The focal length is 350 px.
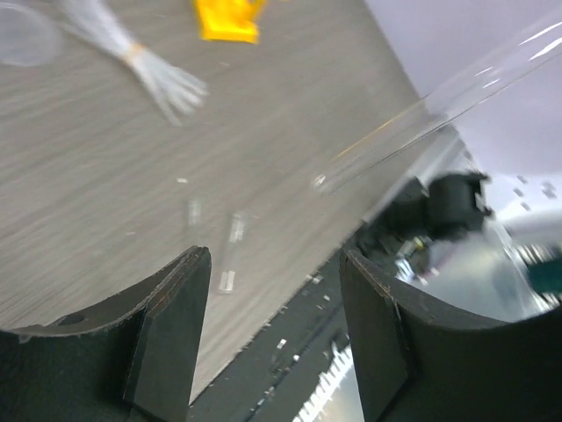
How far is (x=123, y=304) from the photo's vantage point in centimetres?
8.3

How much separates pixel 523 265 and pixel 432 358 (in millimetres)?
885

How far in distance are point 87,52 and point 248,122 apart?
0.631 feet

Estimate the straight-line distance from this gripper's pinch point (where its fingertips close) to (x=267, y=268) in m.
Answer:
0.276

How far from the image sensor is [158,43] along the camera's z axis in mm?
404

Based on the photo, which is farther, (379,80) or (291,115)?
(379,80)

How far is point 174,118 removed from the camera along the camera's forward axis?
1.292 ft

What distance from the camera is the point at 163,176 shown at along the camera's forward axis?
0.375 m

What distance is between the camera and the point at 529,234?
29.89 inches

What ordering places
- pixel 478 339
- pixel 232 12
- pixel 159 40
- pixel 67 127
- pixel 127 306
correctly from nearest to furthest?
1. pixel 478 339
2. pixel 127 306
3. pixel 67 127
4. pixel 159 40
5. pixel 232 12

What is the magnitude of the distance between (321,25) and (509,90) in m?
0.367

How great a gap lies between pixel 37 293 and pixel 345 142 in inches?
17.12

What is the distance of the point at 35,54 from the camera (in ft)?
1.086

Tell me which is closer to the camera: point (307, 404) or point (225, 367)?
point (225, 367)

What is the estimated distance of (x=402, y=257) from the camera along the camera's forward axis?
1.824ft

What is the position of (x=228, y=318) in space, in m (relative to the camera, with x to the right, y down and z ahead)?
(-0.059, 0.117, 0.381)

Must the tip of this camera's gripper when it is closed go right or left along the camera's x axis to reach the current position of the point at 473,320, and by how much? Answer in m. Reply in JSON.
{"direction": "right", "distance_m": 0.043}

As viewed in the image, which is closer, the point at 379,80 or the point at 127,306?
the point at 127,306

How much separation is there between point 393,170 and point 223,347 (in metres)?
0.403

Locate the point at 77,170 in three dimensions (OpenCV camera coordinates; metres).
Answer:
(-0.198, -0.041, 0.331)

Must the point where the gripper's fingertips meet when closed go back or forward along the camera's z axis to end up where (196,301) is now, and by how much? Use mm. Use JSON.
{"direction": "back", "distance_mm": 26}

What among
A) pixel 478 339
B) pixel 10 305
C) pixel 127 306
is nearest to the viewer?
pixel 478 339

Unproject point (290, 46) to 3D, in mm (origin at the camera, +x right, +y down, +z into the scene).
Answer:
(13, -252, 519)

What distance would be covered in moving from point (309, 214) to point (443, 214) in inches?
6.88

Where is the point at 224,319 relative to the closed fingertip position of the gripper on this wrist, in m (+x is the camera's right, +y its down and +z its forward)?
(-0.060, 0.099, 0.230)

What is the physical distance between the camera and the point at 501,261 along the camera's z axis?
0.723 metres

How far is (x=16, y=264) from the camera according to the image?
0.954ft
